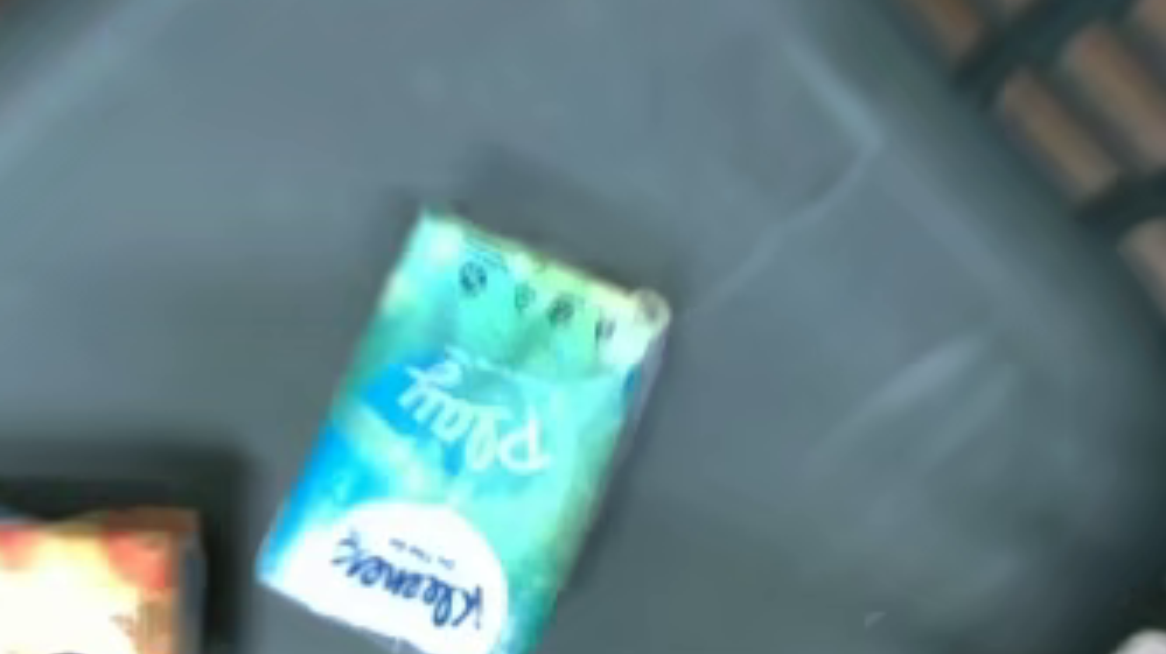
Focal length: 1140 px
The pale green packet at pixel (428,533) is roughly 5 centimetres across.
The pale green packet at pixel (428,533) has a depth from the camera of 20 centimetres.
